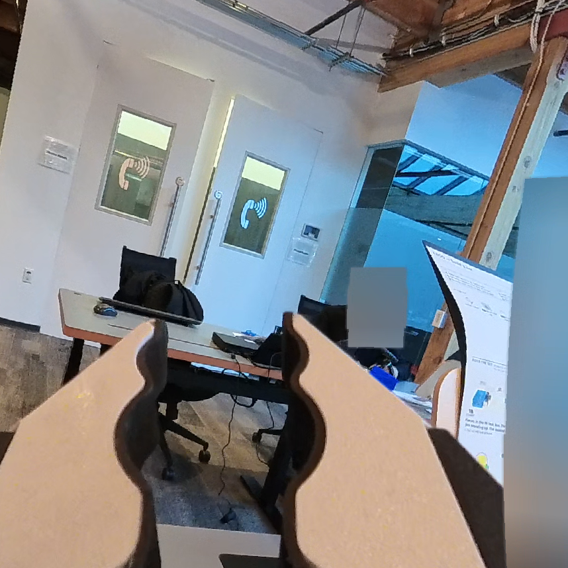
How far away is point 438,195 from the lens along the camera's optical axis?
514.6 centimetres

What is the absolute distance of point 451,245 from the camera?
16.780 ft

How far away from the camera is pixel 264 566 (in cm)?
69.6

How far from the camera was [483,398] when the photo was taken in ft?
2.503

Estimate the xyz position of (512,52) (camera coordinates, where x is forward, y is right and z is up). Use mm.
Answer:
(4045, 1483, 1476)

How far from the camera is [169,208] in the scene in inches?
182.06

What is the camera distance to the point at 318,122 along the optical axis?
5177 mm

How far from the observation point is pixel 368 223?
5.124 metres

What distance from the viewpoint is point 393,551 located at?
69 millimetres

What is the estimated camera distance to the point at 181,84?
456.8 centimetres
